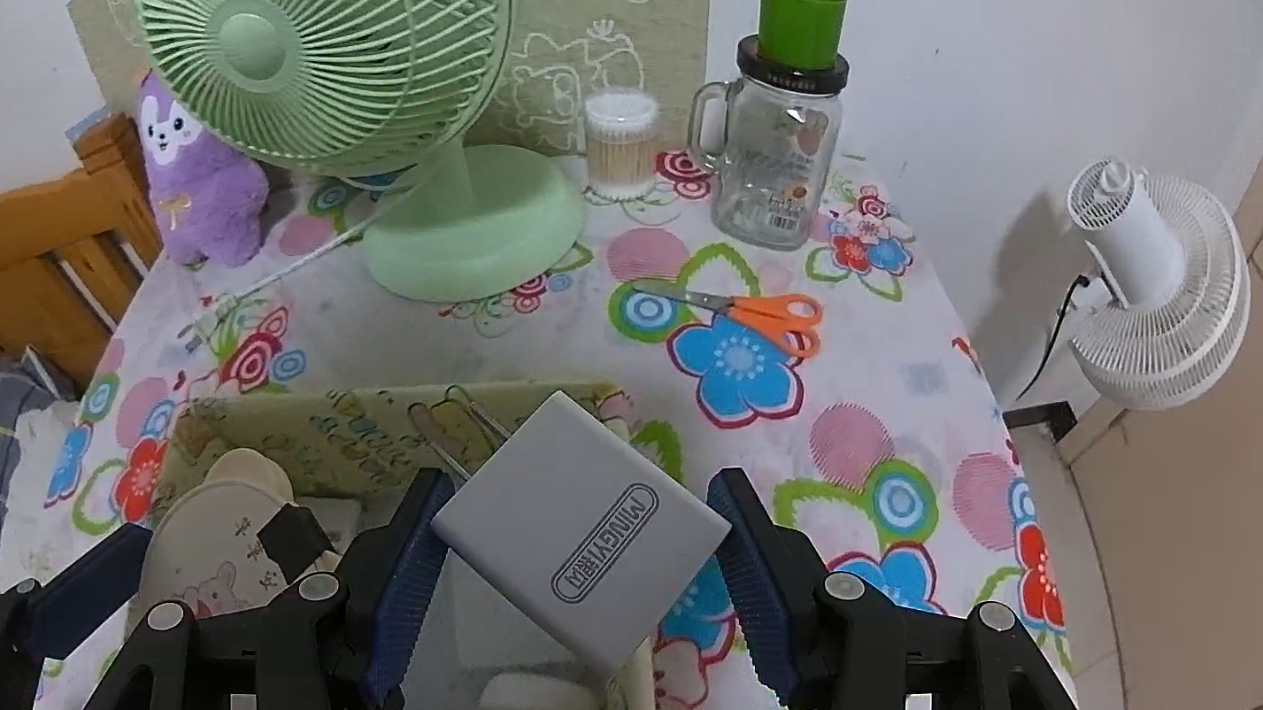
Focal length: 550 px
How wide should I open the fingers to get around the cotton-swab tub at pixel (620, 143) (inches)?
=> Approximately 2in.
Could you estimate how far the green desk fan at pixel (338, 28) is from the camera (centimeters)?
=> Approximately 17cm.
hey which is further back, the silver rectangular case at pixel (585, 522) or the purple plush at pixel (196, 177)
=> The purple plush.
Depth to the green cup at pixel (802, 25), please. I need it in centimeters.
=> Approximately 25cm.
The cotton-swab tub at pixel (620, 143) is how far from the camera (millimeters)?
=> Approximately 381mm.
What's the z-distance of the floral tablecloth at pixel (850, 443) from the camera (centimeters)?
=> Approximately 28cm.
